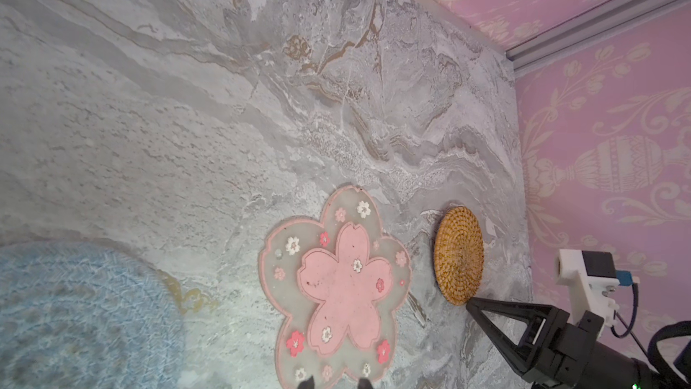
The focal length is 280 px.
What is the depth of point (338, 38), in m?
0.237
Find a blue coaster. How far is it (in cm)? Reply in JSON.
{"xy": [61, 324], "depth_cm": 12.3}
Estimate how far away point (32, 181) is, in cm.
12.4
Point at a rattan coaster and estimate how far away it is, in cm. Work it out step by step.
Position in the image: (457, 245)
Edges: (458, 207), (458, 304)
Size in pixels = 304 − 207 = 97 px
True size ≈ 10.7 cm
Depth = focal length × true size / size in pixels = 280 × 10.7 / 97 = 30.9 cm
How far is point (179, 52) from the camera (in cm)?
16.1
